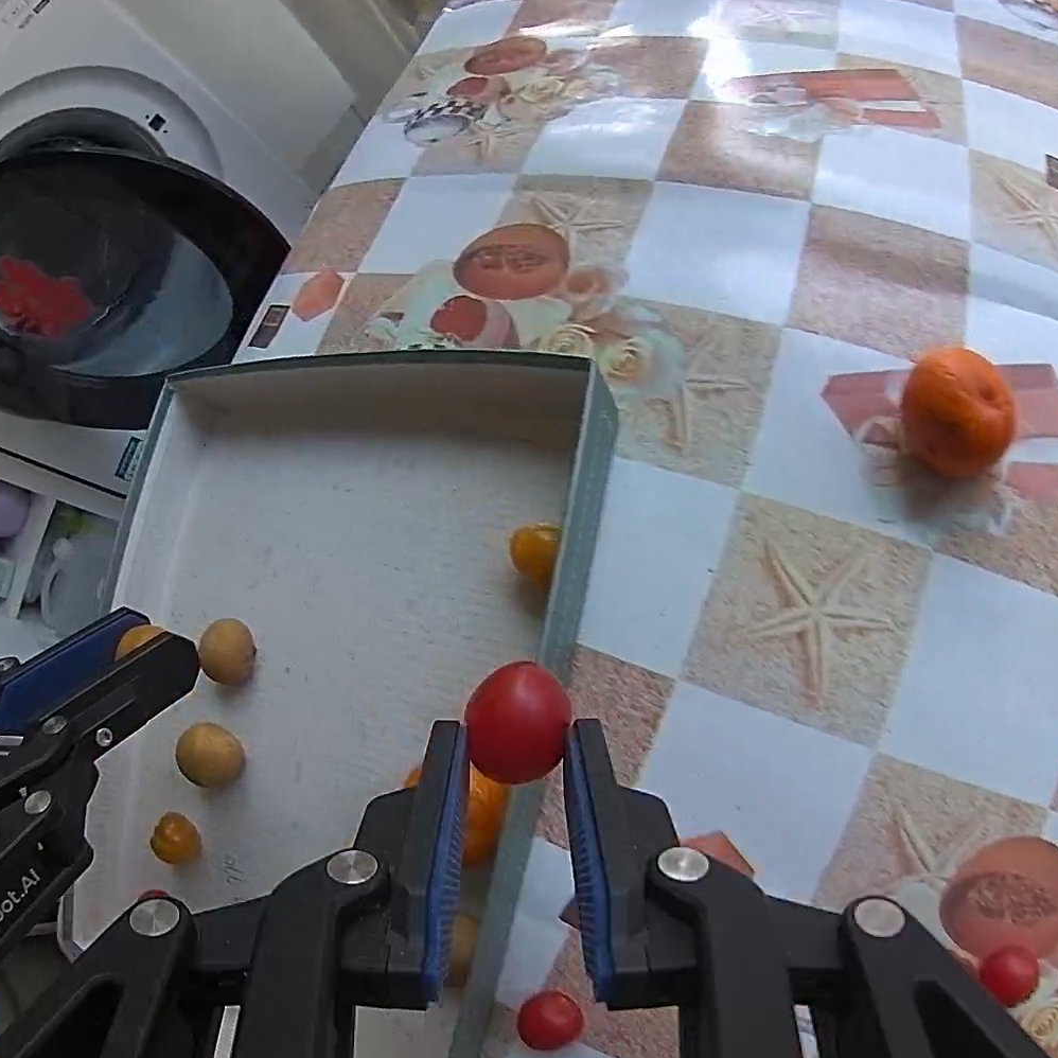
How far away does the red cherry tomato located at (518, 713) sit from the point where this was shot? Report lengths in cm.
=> 11.5 cm
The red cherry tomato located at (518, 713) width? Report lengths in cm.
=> 1.9 cm
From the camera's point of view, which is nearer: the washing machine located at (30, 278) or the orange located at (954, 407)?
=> the orange
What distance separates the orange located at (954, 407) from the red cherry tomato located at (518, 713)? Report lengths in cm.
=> 14.5 cm
